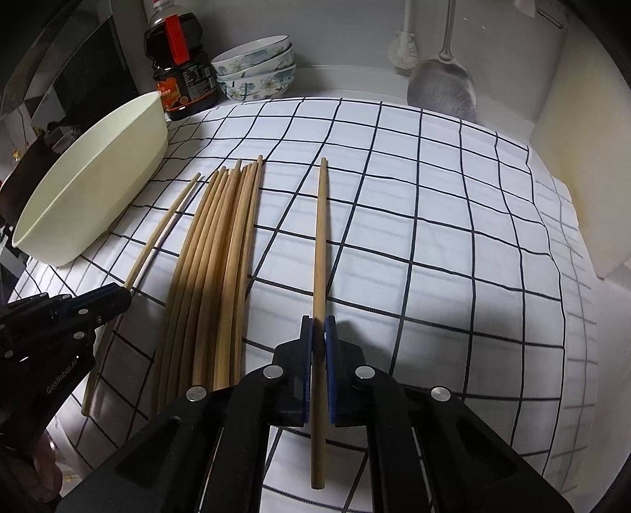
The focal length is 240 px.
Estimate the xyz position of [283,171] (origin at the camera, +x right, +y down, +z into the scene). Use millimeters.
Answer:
(-30, -86, 202)

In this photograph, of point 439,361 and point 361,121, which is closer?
point 439,361

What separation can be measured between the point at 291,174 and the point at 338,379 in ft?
0.572

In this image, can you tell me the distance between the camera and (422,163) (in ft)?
0.654

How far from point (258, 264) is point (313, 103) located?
0.690 feet

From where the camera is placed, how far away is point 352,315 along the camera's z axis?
5.35 inches

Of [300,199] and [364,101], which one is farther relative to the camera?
[364,101]

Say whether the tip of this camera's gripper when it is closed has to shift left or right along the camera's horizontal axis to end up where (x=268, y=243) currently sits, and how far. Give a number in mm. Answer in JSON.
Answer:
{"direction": "left", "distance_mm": 34}

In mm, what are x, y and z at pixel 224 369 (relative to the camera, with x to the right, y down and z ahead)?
(-51, 55, 118)

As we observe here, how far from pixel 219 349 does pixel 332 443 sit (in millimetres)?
80

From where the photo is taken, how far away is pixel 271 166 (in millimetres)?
207

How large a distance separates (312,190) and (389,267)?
88mm

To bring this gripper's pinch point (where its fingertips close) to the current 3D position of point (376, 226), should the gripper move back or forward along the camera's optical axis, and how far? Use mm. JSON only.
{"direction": "forward", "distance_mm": 36}

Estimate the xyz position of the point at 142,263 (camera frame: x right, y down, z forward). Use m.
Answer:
(-0.139, -0.004, 0.157)

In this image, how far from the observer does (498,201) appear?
17.3 centimetres

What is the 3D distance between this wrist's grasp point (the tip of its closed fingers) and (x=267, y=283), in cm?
4.6

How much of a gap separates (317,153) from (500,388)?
240 mm

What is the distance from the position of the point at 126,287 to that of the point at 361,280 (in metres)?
0.170

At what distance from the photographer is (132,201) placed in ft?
0.675

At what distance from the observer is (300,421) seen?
6.0 centimetres

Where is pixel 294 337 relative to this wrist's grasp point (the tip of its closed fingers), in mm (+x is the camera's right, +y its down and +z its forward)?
(-14, 2, 2)

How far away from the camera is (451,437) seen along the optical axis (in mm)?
43

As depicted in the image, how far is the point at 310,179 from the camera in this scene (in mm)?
194

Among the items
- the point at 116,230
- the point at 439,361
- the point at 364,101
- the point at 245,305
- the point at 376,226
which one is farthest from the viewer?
the point at 364,101

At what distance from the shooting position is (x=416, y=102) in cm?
22.6

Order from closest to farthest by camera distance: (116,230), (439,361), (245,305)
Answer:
(439,361) → (245,305) → (116,230)
